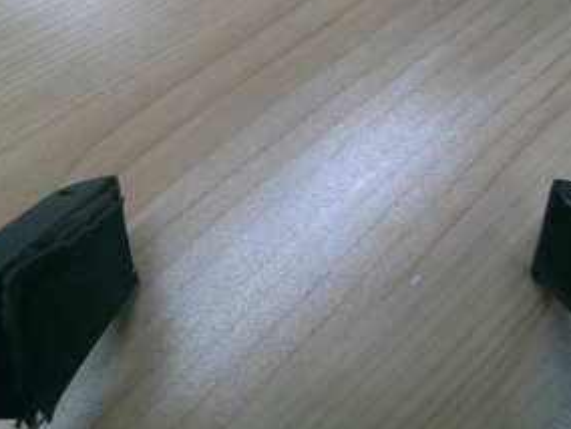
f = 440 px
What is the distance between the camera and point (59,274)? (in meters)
0.067
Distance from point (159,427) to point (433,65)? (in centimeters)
11.3
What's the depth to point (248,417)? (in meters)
0.091
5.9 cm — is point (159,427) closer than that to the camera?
No.
